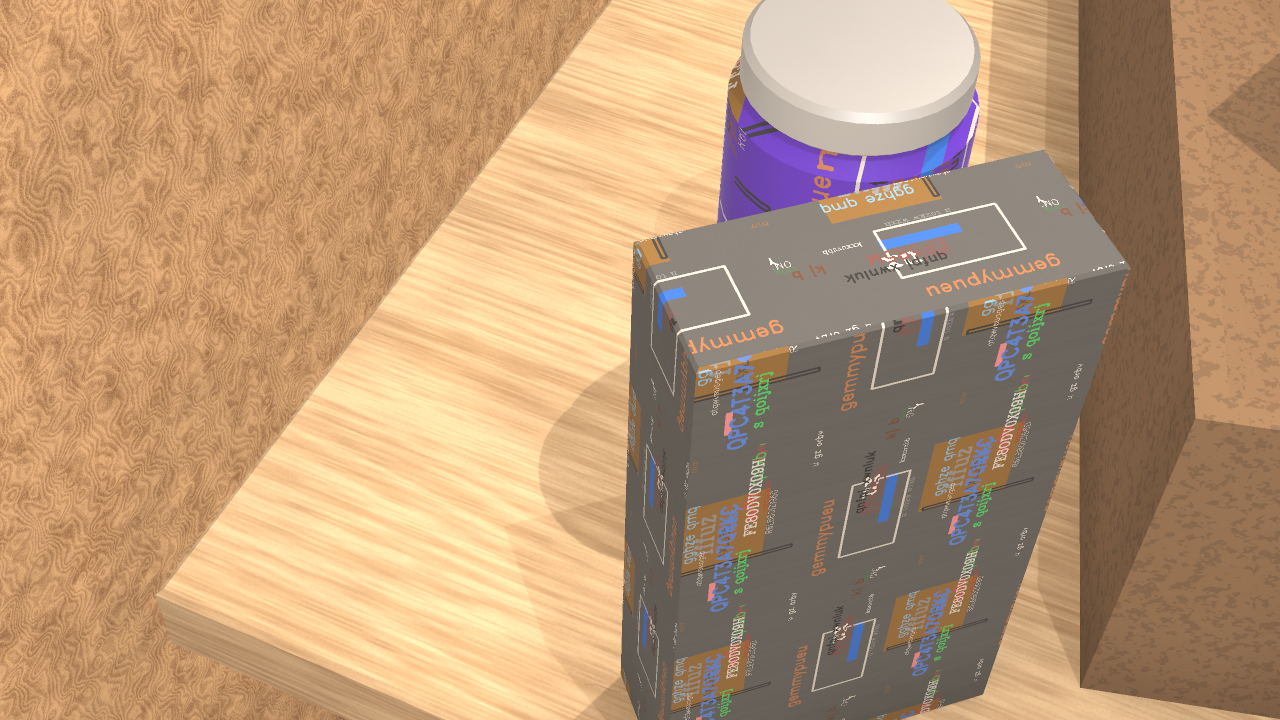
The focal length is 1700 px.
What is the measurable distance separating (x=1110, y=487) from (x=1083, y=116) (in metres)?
0.199

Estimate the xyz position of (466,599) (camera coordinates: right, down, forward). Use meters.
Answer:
(-0.050, 0.069, 0.492)

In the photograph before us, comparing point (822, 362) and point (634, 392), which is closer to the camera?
point (822, 362)

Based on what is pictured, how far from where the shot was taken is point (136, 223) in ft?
2.253

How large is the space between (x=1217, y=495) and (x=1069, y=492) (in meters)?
0.117

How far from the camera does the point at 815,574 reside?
395 millimetres

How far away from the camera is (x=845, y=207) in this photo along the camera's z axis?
35.5cm

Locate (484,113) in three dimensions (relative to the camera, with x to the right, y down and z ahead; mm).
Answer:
(-90, -142, 981)

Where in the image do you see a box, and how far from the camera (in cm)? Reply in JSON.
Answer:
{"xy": [852, 440], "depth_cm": 35.9}

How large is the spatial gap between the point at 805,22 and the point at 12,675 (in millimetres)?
453

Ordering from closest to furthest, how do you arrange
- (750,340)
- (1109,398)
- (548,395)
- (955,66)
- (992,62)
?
(750,340) < (955,66) < (1109,398) < (548,395) < (992,62)

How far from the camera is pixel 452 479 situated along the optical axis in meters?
0.521

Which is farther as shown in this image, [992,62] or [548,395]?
[992,62]

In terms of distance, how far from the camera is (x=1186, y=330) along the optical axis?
409 millimetres

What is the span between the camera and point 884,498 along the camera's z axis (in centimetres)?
38.1

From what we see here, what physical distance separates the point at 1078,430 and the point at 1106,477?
0.188 feet

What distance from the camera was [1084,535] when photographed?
50.5 centimetres

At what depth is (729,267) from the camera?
1.123 ft
